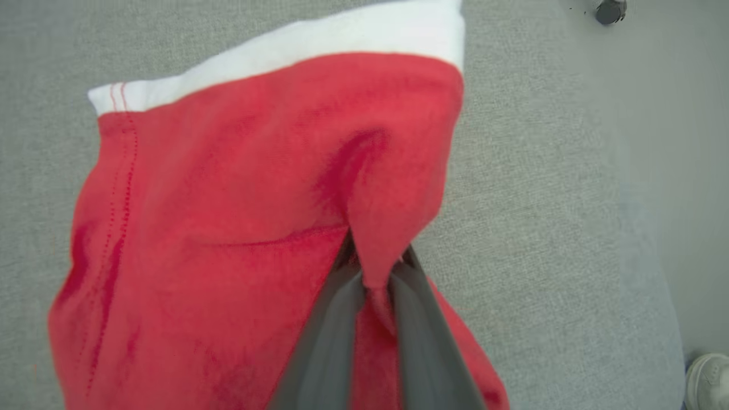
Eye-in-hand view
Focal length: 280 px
Distance of point x=471, y=148 from the lens?
The camera's distance to point x=471, y=148 comes out to 171 mm.

Can you tell how far point x=62, y=61 is from the camera?
In this image, the depth of point x=62, y=61 is roughly 150 mm.

For this image, determine the depth of point x=85, y=128.
Point x=85, y=128 has a depth from the camera of 144 mm.

What's the camera's distance to point x=613, y=339?
Relative to the camera, point x=613, y=339 sits at a depth of 159 mm.

What depth does the camera see point x=541, y=203 at?
In camera coordinates, point x=541, y=203 has a depth of 172 mm.

